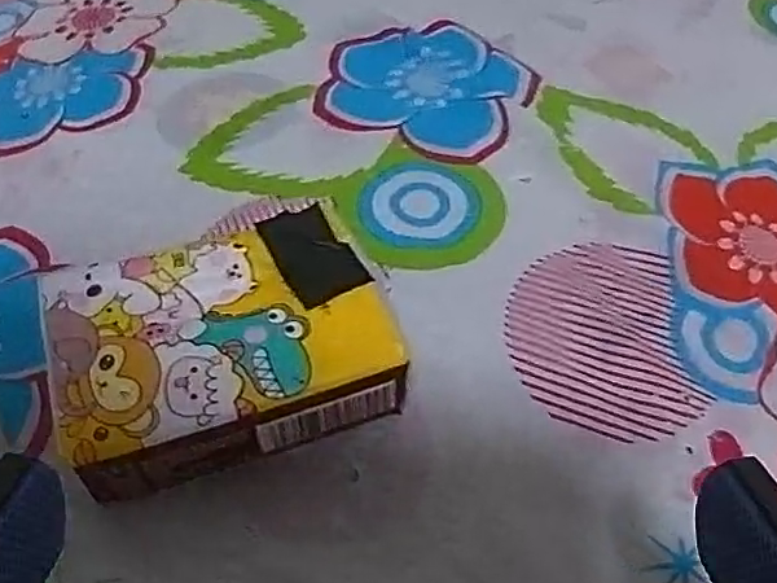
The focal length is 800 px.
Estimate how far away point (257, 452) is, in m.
0.167
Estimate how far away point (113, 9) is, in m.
0.322
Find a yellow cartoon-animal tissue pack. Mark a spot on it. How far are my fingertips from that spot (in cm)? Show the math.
Where the fingertips would meet: at (385, 460), depth ≈ 12.9 cm
Yellow cartoon-animal tissue pack: at (223, 350), depth ≈ 16.2 cm
Ahead = object depth - fingertip depth = 16.2 - 12.9 = 3.3 cm
Right of the fingertips ≈ -3.3 cm
Down from the fingertips ≈ -1.4 cm
Straight-line distance = √(ahead² + right² + down²) = √(3.3² + (-3.3)² + (-1.4)²) = 4.9 cm
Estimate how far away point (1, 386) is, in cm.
18.3
